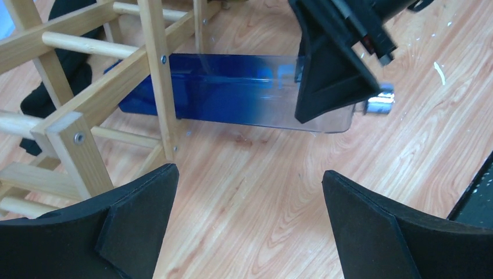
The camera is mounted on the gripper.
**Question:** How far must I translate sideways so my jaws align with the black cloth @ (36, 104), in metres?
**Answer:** That's 0.316 metres left.

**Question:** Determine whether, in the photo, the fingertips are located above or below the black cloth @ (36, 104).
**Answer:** In the photo, the fingertips are below the black cloth @ (36, 104).

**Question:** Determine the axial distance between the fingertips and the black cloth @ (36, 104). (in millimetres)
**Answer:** I'd say 187 millimetres.

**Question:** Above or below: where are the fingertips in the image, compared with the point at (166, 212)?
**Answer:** The fingertips appear above the point at (166, 212) in the image.

